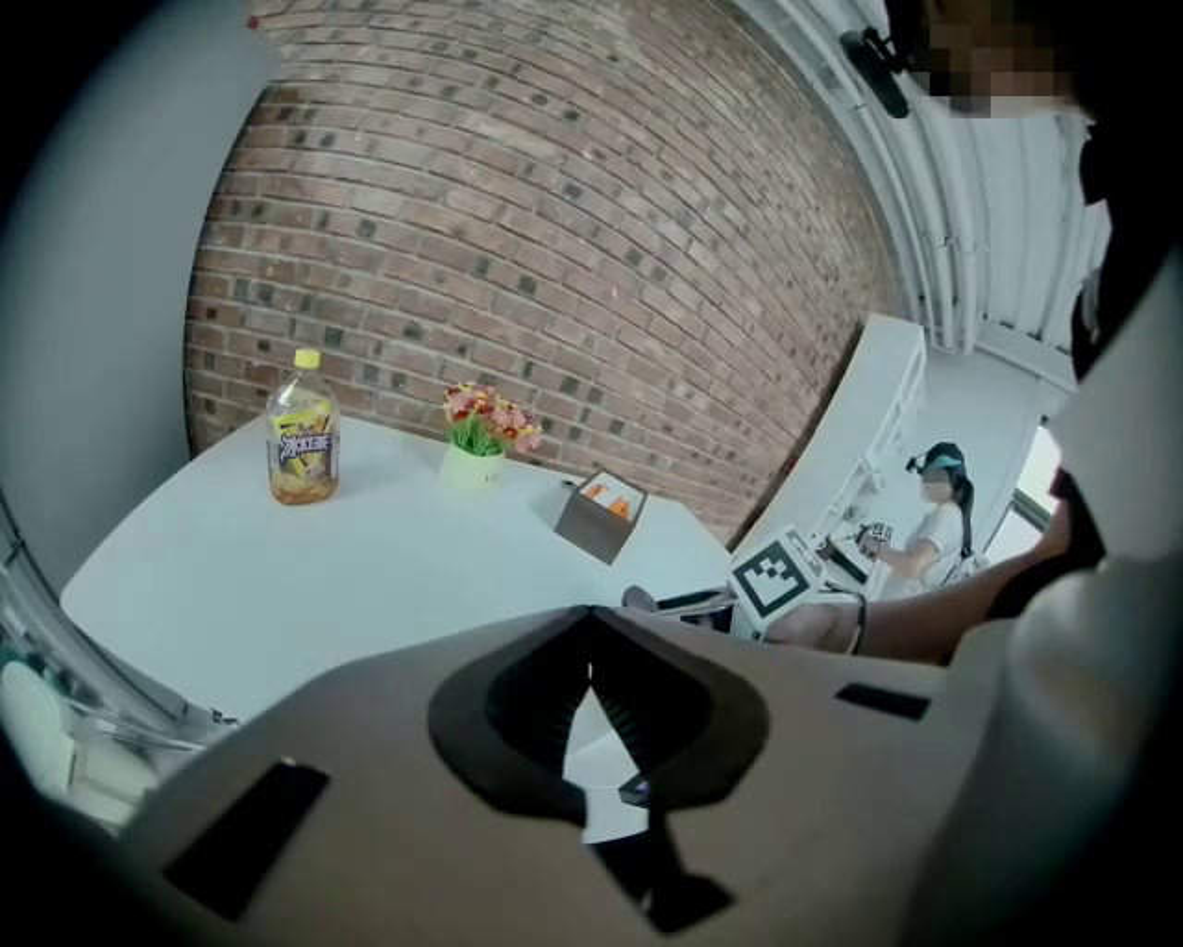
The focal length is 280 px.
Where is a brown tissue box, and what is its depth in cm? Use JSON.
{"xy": [588, 524], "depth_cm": 49.6}
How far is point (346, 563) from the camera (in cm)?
26.3
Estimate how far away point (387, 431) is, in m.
0.561
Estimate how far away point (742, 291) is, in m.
0.719
